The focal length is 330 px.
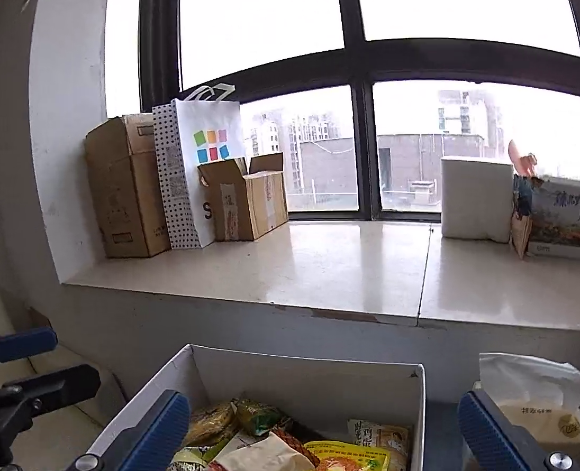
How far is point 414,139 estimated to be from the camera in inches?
33.13

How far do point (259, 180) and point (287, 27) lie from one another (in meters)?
0.541

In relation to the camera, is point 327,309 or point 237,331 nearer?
point 327,309

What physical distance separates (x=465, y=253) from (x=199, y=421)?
54.6 cm

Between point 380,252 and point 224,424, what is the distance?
0.432m

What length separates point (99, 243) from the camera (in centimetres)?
89.4

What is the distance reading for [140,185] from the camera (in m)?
0.777

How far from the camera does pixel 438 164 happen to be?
2.727ft

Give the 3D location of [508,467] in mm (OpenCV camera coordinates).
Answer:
(59, 60, 56)

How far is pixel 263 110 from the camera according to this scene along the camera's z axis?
0.995 meters

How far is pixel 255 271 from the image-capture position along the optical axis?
593 millimetres

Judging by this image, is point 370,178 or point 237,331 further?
point 370,178

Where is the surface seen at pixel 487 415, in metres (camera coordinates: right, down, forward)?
(0.060, 0.053, 0.075)

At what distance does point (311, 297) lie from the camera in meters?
0.457

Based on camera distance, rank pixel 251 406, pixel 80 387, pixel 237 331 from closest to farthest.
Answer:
pixel 80 387 < pixel 251 406 < pixel 237 331

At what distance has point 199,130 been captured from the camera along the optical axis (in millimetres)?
831

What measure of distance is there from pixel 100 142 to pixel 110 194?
0.157 m

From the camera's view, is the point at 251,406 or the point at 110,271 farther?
the point at 110,271

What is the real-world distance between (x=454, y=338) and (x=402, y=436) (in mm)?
140

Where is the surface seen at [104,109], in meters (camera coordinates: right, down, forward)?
(-0.599, -0.437, 0.880)

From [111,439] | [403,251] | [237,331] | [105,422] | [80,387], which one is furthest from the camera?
[105,422]

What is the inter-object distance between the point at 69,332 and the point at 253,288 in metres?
0.737

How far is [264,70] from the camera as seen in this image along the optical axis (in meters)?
0.945
